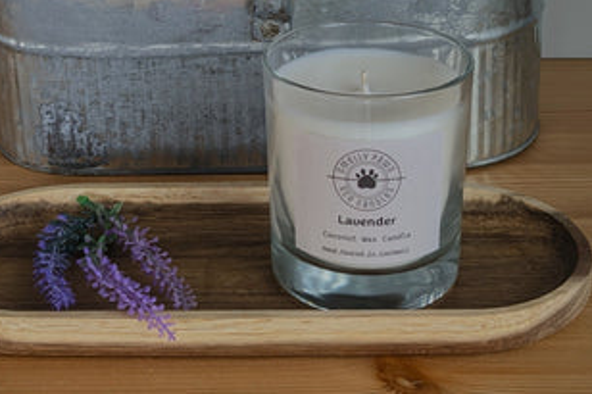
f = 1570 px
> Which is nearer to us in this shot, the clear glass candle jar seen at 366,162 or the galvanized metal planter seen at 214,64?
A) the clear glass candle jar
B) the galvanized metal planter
A) the clear glass candle jar
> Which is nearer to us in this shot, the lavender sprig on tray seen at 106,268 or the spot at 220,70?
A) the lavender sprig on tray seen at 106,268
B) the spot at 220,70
A) the lavender sprig on tray seen at 106,268
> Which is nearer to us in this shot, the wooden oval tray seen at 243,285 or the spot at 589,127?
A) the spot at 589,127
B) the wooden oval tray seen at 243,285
B) the wooden oval tray seen at 243,285
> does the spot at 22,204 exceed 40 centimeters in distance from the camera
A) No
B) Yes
B) Yes
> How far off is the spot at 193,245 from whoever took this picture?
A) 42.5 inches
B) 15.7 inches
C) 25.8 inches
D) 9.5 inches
C) 25.8 inches
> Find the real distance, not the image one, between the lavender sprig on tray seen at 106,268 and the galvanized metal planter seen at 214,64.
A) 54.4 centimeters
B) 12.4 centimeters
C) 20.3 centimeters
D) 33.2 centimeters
B) 12.4 centimeters
